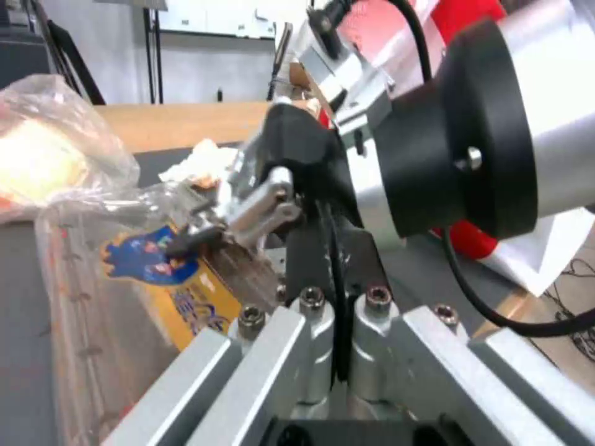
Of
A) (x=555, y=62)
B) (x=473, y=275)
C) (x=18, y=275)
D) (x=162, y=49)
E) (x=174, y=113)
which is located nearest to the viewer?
(x=555, y=62)

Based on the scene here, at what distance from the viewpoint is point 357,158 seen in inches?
4.86

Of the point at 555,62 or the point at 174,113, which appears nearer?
the point at 555,62

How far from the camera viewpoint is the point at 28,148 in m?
0.244

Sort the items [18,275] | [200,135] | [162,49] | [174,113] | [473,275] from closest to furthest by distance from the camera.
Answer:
[18,275]
[473,275]
[200,135]
[174,113]
[162,49]

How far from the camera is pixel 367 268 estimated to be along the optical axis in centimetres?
10.7

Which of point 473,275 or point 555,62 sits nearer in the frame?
point 555,62

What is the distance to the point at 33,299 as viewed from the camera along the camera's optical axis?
19.1cm

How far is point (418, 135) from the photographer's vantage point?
11.7 cm

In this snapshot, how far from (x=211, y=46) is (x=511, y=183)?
342.4 cm

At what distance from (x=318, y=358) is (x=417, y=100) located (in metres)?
0.086

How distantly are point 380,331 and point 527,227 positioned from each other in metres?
0.073

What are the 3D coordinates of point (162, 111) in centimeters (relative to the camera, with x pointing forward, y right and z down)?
(61.0, -27.3, -17.3)

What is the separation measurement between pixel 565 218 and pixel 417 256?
113mm

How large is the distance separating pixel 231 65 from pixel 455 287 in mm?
3440

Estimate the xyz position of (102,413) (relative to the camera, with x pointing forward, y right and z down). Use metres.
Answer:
(0.139, -0.090, 0.065)

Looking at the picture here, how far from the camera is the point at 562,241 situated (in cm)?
24.6

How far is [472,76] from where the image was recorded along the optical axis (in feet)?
0.337

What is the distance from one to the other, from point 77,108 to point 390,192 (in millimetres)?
289

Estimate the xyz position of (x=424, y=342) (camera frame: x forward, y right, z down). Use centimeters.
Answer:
(7.1, 3.0, 2.1)

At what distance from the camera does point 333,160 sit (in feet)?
0.413

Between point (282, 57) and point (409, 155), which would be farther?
point (282, 57)

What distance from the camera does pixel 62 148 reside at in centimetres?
25.6
